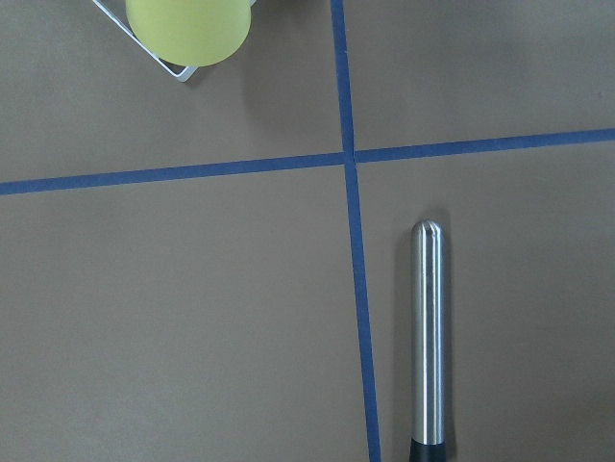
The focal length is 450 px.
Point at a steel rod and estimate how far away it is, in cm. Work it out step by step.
Pixel: (427, 338)
Opposite edges: (412, 341), (444, 341)
Size in the image = 444 - 412 = 32 px
Actual size ≈ 2.4 cm
Depth = focal length * actual size / size in the image = 450 * 2.4 / 32 = 33.8 cm
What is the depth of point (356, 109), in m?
0.358
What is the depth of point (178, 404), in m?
0.369
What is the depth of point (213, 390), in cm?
36.8
